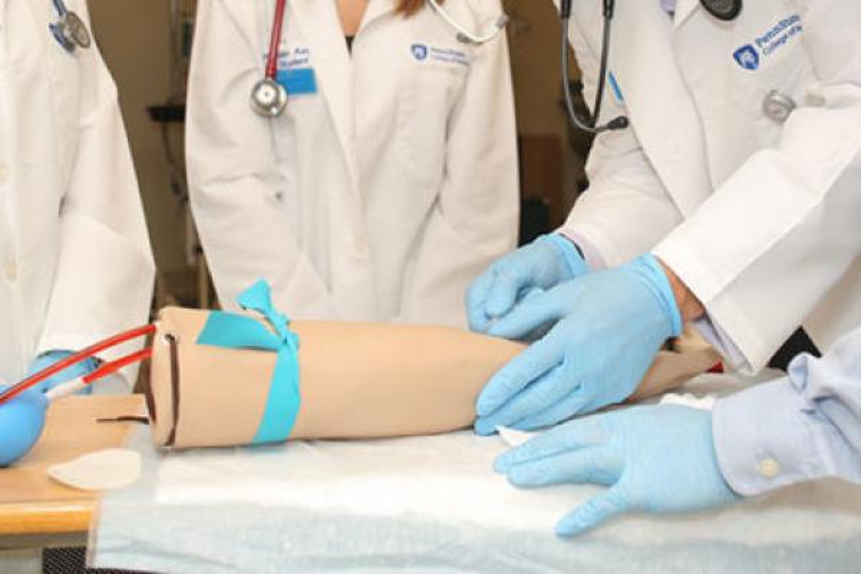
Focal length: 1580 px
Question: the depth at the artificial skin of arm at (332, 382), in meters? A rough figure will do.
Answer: 1.44 meters

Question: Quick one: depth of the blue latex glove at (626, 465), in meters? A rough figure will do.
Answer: 1.35 meters

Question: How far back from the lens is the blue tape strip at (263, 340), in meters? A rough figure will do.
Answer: 1.42 meters

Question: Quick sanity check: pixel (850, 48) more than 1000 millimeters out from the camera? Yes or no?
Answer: Yes

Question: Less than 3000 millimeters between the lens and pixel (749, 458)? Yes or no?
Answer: Yes

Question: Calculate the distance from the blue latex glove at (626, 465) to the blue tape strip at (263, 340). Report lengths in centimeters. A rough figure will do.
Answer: 34 centimeters

